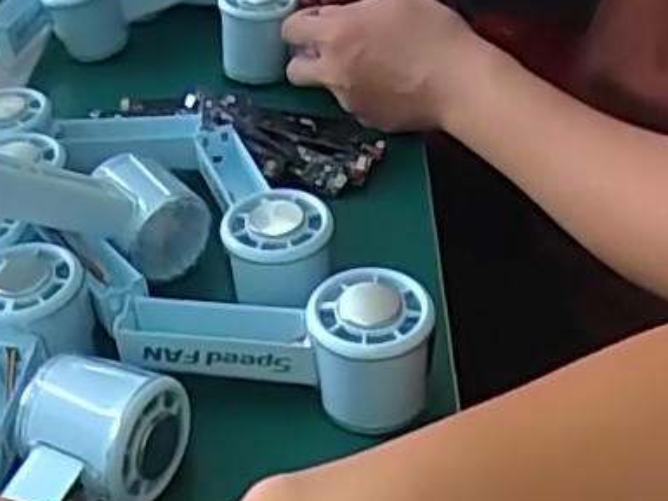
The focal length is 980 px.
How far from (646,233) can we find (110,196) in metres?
0.276

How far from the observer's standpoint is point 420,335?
434 millimetres

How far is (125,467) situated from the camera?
415mm

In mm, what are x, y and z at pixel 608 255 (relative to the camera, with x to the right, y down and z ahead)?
(144, 2, 522)

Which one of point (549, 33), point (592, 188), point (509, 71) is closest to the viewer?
point (592, 188)

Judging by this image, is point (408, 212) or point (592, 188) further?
point (408, 212)

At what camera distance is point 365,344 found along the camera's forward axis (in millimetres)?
433

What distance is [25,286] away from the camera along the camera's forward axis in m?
0.474

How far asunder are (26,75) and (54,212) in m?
0.311

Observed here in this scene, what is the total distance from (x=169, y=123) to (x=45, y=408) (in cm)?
23.6

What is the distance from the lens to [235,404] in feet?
1.577

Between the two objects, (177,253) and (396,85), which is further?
(396,85)

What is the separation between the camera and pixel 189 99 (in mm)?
657

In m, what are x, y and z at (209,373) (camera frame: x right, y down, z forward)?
(-0.061, 0.060, 0.476)

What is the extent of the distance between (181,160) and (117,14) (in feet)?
0.635

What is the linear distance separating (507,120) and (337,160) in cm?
11.2

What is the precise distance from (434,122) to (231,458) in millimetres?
256

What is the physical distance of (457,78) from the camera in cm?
58.5

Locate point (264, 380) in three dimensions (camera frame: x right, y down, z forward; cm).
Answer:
(-3.4, 6.3, 47.6)

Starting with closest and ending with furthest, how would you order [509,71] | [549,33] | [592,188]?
[592,188], [509,71], [549,33]

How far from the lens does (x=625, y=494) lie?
0.355 meters

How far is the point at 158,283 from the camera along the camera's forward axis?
0.556 metres
